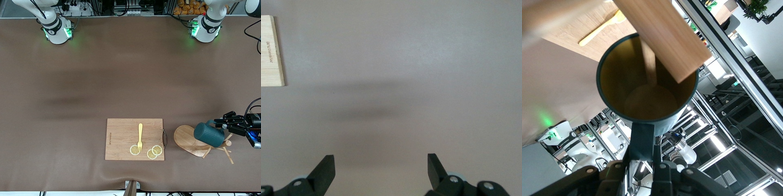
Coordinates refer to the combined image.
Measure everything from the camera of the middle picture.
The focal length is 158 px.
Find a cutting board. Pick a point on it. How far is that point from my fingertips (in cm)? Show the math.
Where the fingertips would meet: at (382, 156), depth: about 16.4 cm
Cutting board: at (271, 51), depth: about 54.4 cm
Forward = object depth - fingertip depth = 54.4 - 16.4 = 38.0 cm
Right of the fingertips: about -41.1 cm
Down from the fingertips: about -22.5 cm
Distance = sqrt(forward^2 + right^2 + down^2) = sqrt(38.0^2 + (-41.1)^2 + (-22.5)^2) = 60.3 cm
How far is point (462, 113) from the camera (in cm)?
55.5
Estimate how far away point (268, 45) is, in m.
0.541
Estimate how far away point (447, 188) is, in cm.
9.6
